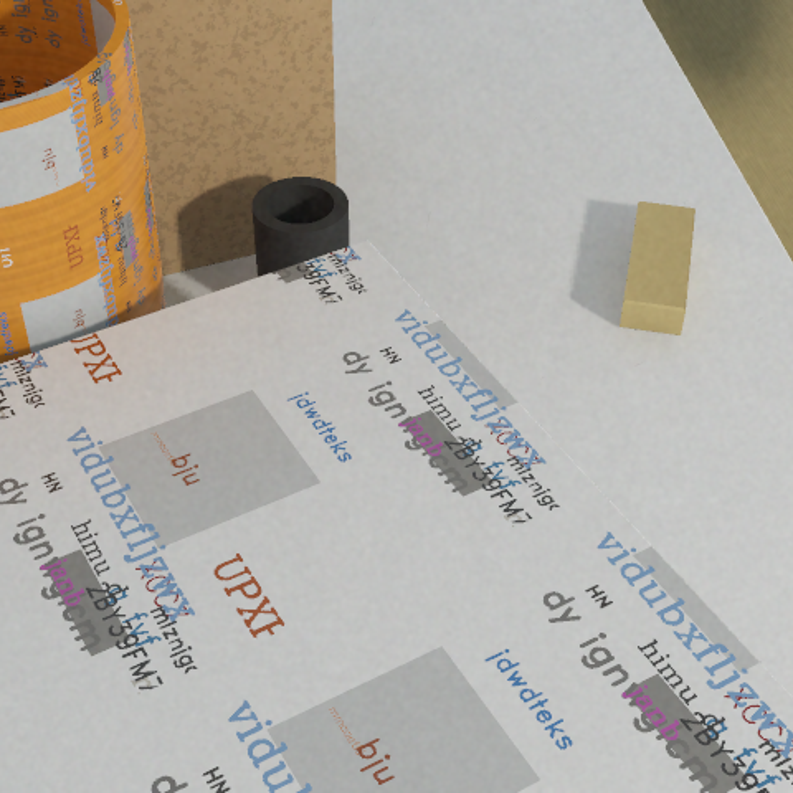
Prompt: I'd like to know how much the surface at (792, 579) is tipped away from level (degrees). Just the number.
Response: 0

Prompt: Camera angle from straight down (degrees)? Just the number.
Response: 47

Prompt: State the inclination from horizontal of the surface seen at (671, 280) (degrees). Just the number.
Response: 0

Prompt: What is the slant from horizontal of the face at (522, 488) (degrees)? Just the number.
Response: 0

